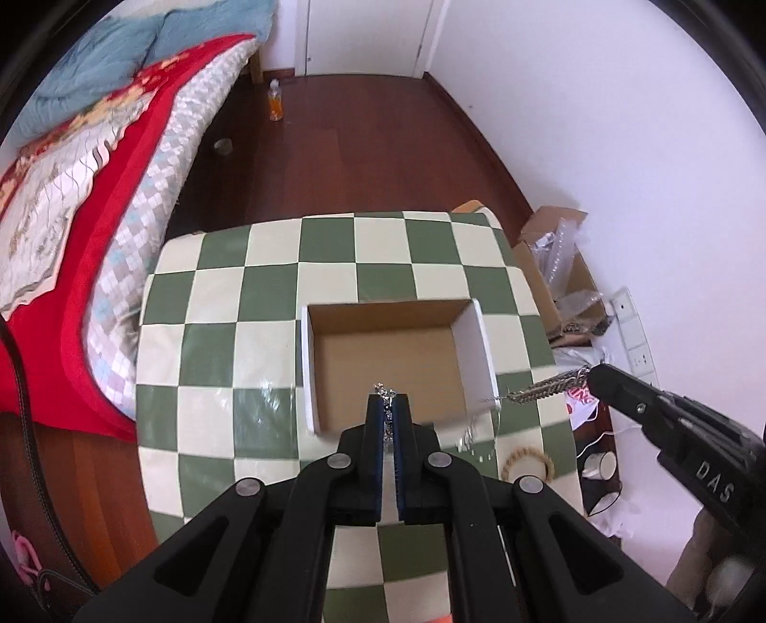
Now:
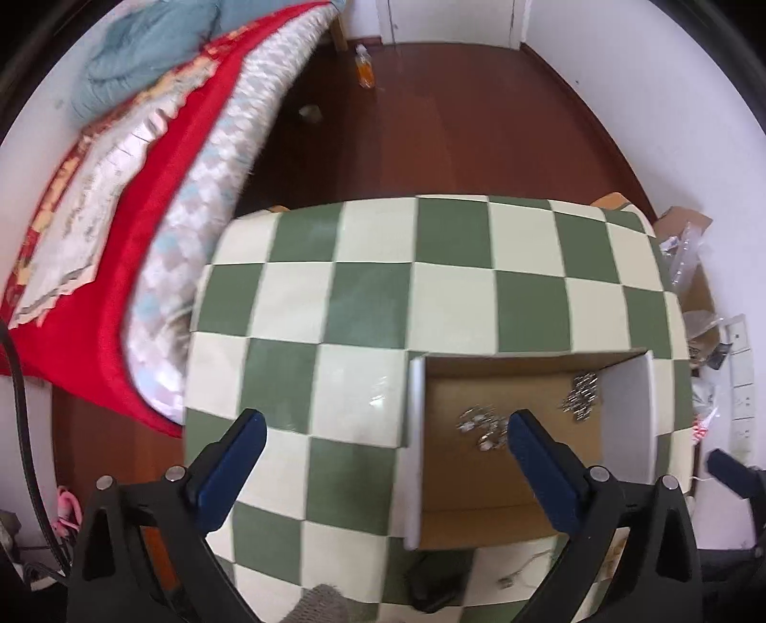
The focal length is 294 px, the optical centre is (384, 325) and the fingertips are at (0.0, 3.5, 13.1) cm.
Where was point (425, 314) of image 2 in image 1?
[308, 296]
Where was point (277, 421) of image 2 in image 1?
[209, 381]
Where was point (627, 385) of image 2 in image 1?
[467, 329]
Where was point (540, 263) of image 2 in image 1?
[392, 255]
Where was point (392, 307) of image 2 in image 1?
[285, 293]
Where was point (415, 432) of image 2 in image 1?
[305, 367]
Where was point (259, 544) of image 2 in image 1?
[202, 490]
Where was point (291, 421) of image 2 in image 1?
[219, 380]
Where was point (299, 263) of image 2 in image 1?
[220, 269]
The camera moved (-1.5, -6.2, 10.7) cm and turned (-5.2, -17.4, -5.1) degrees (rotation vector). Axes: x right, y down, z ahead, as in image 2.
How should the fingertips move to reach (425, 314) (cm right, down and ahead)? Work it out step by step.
In image 1: (308, 296)
Lens distortion: small
With the camera's turn undone = (308, 296) rotated by (5.2, 17.4, 5.1) degrees = (402, 267)
Parallax in y = 267 - 314 = -47 px
Pixels from centre = 267 - 325 = -58 px
Depth = (focal length × move down - pixels from centre × move ahead) / parallax = (294 × (-6.2) - (-58) × 10.7) / (-47) = (-1822.8 - (-620.6)) / (-47) = -1202.2 / (-47) = 25.6 cm
Right of the camera = (x - centre x) × depth / focal length = (425 - 384) × 25.6 / 294 = 3.6 cm
Down from the camera = (y - centre y) × depth / focal length = (314 - 325) × 25.6 / 294 = -1.0 cm
Offset = (right, down, depth) - fingertips = (3.6, -1.0, 25.6) - (0.0, 3.5, 13.1) = (3.6, -4.5, 12.5) cm
If I closed now, would that point be between the fingertips? no
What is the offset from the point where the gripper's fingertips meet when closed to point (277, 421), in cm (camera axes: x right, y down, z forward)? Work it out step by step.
In image 1: (209, 381)
Lens distortion: large, but it has little effect on this depth
With the camera's turn undone = (209, 381) rotated by (5.2, 17.4, 5.1) degrees = (313, 339)
Parallax in y = 339 - 421 = -82 px
Pixels from centre = 339 - 325 = 14 px
Depth = (focal length × move down - pixels from centre × move ahead) / parallax = (294 × (-6.2) - 14 × 10.7) / (-82) = (-1822.8 - 149.8) / (-82) = -1972.6 / (-82) = 24.1 cm
Right of the camera ≈ -9.5 cm
Down from the camera ≈ 8.5 cm
Offset = (right, down, depth) - fingertips = (-9.5, 8.5, 24.1) - (0.0, 3.5, 13.1) = (-9.5, 5.0, 11.0) cm
If I closed now, would that point be between the fingertips? no
